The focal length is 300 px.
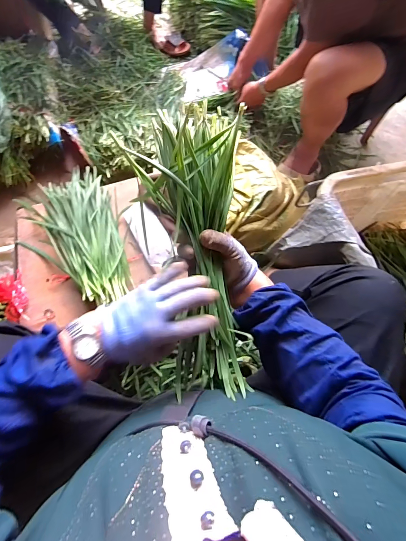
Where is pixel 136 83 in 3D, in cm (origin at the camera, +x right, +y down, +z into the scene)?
(-30.4, -85.2, 121.3)

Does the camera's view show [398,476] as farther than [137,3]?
No

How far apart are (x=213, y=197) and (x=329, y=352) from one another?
257mm

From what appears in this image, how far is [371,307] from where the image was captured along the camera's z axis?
496 mm

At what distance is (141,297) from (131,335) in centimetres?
4.9

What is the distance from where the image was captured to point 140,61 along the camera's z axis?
1.220 metres

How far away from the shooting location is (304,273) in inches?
25.94

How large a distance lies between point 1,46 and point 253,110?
3.404ft

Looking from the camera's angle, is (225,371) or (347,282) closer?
(225,371)

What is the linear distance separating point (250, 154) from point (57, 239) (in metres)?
0.632

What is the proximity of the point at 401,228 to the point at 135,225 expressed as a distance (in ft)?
2.881

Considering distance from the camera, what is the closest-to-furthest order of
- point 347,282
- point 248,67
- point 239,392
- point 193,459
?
point 193,459 → point 239,392 → point 347,282 → point 248,67

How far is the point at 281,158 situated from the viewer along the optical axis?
1111mm

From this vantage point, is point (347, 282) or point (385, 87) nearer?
point (347, 282)

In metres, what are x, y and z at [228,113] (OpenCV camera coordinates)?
(0.097, -0.627, 1.120)

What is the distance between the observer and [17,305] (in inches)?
26.34

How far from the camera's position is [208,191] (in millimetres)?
440

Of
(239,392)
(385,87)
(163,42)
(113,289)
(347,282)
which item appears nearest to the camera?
(239,392)

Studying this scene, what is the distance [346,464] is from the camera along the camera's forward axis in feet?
0.892

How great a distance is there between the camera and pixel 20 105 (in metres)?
0.958

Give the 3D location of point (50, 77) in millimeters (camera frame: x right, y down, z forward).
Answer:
(-614, -773, 1036)

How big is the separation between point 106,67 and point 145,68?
6.90 inches

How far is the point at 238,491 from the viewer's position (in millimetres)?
268
